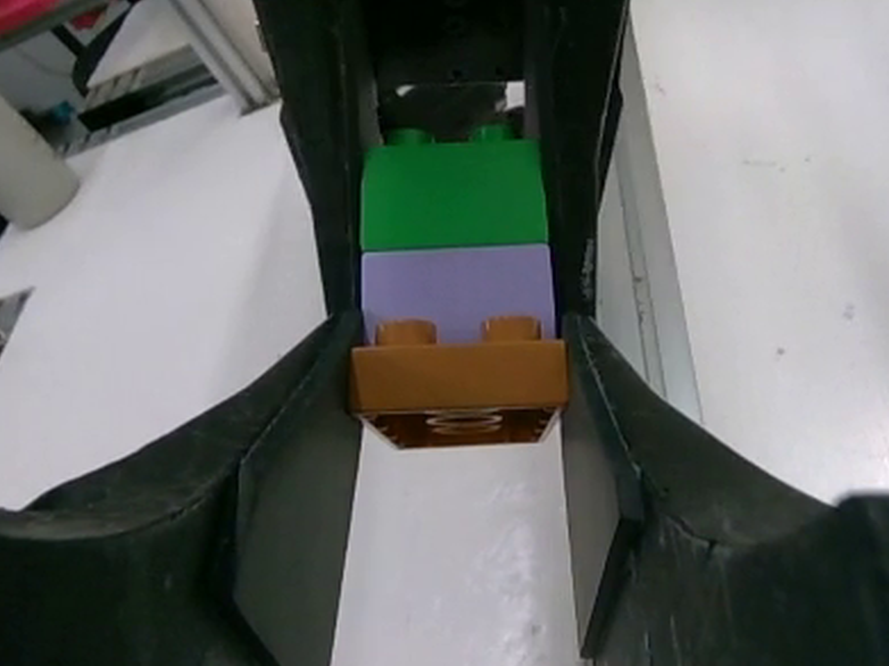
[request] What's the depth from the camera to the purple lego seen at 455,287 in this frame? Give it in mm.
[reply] Around 147 mm.
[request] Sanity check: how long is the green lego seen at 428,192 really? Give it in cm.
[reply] Maybe 3 cm.
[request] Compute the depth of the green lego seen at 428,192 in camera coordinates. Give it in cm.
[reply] Looks like 15 cm.
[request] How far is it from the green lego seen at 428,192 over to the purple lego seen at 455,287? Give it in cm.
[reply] About 2 cm.
